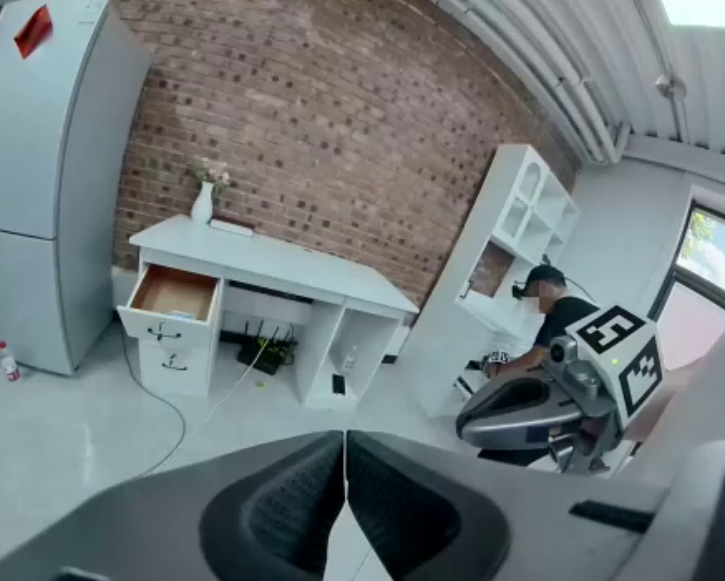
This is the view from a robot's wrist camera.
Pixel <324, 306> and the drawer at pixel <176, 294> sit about 0.800 m from each other.
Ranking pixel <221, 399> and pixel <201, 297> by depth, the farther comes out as pixel <221, 399>.
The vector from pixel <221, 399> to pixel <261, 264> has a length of 0.805 m.
